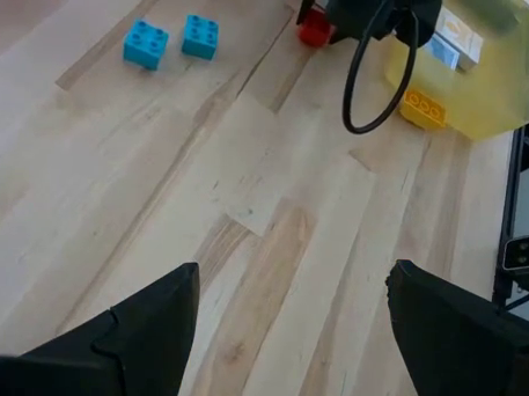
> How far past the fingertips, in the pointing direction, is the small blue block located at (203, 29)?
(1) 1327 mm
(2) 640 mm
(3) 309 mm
(3)
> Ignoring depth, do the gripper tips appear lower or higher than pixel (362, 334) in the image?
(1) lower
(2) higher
(2)
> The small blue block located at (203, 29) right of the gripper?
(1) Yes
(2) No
(2)
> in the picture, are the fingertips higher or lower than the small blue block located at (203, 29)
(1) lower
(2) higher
(1)
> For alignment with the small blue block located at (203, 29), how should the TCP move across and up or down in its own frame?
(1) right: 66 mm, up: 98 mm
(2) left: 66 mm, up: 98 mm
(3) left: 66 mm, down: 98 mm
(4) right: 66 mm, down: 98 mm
(2)
